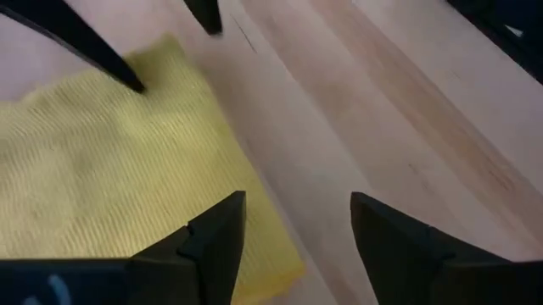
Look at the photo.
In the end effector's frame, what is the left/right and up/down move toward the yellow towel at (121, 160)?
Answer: 84 mm left and 8 mm up in the gripper's frame.
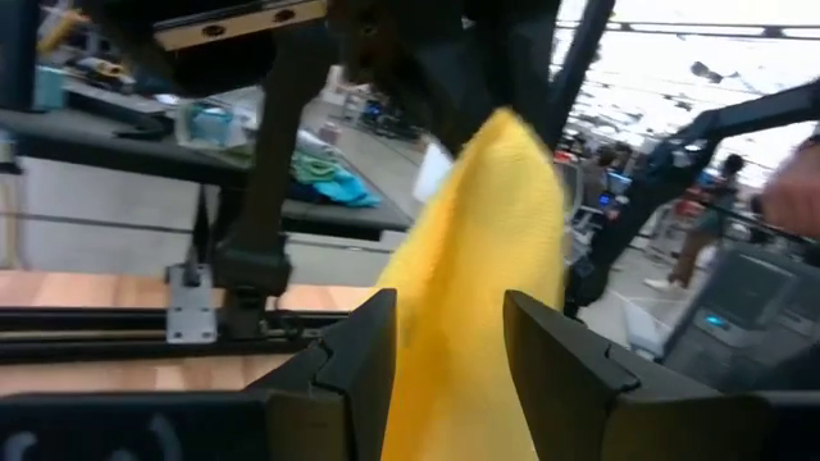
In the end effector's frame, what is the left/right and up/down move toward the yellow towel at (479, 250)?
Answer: 8 mm right and 12 mm up in the gripper's frame.
